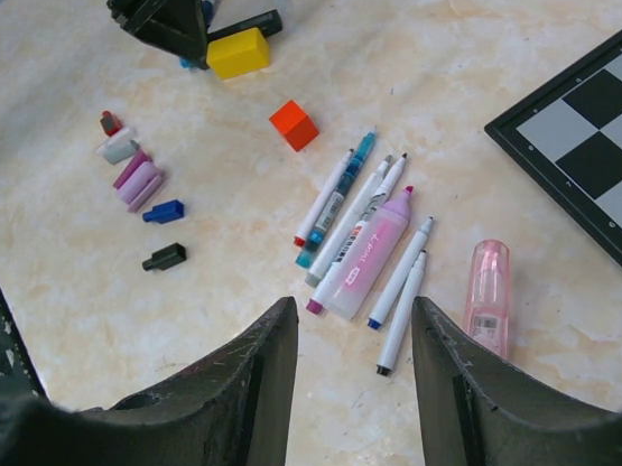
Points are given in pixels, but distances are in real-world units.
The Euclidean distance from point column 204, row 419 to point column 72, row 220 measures 45.5 centimeters.
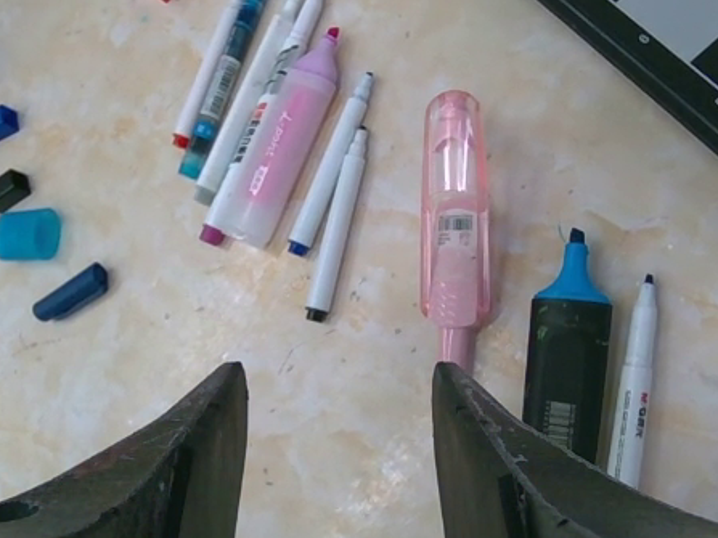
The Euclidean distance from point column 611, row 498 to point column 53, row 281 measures 32.8 centimeters.
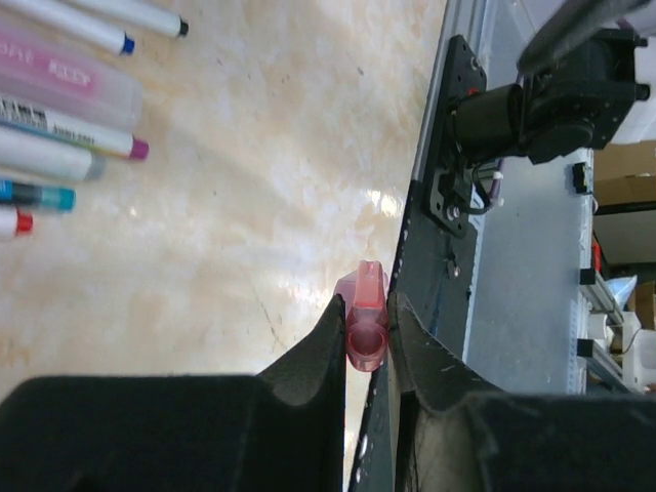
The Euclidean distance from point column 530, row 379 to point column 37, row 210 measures 53.3 centimeters.
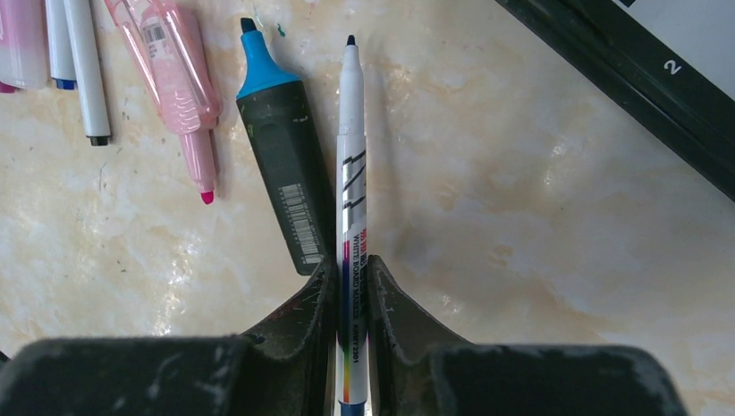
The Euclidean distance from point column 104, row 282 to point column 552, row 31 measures 24.7 centimeters.
